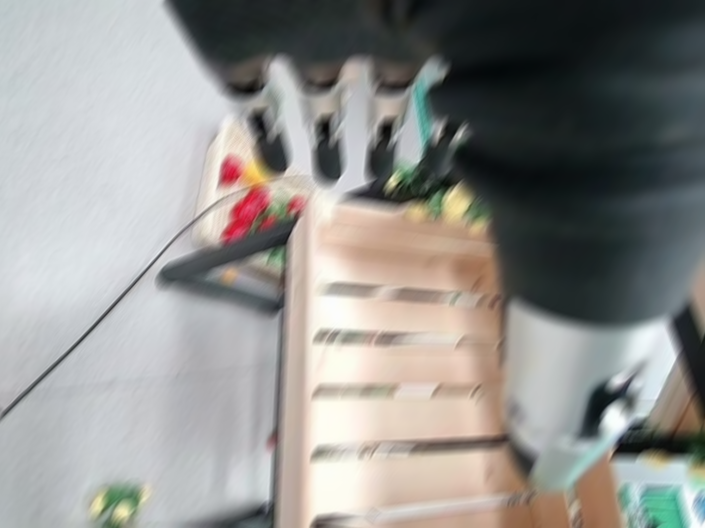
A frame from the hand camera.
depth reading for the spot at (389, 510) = 39.2 cm
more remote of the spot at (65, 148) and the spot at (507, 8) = The spot at (65, 148)
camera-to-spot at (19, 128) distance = 65.2 cm
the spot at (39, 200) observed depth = 64.1 cm
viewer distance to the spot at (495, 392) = 48.5 cm
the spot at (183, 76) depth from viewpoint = 96.7 cm
